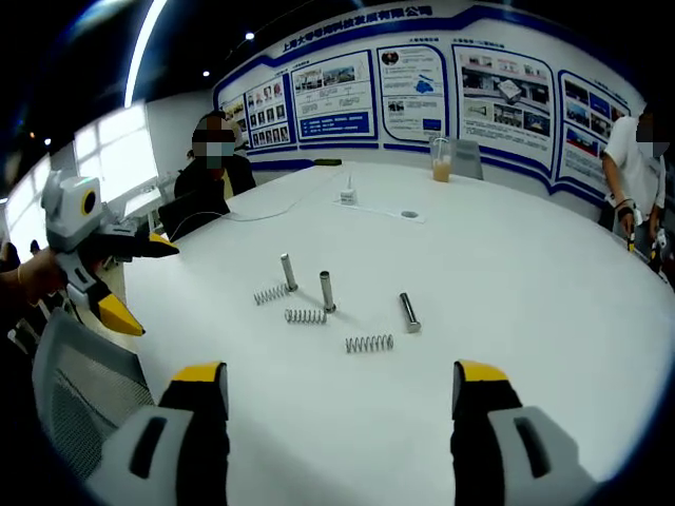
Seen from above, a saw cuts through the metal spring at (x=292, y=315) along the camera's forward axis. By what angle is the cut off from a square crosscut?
Approx. 4 deg
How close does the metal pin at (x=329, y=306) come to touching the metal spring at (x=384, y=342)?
Approx. 5.2cm
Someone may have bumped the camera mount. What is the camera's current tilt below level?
Approx. 32 deg
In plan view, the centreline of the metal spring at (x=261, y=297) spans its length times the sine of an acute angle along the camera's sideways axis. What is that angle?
Approx. 63 deg
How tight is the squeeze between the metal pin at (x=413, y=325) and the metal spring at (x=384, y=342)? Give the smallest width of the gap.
Approx. 2.2cm
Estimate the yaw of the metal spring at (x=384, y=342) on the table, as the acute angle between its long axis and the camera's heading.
Approx. 90 deg
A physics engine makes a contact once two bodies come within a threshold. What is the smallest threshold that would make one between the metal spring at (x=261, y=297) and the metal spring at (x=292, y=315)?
Approx. 4.4cm
